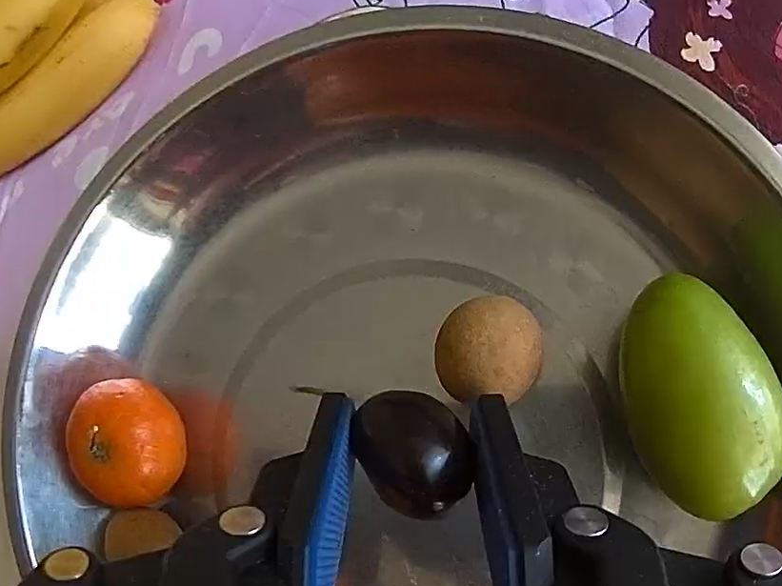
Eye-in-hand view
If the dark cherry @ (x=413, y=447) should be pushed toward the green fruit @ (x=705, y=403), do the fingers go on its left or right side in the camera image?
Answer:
Left
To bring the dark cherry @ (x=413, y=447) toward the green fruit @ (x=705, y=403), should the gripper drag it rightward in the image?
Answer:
Yes
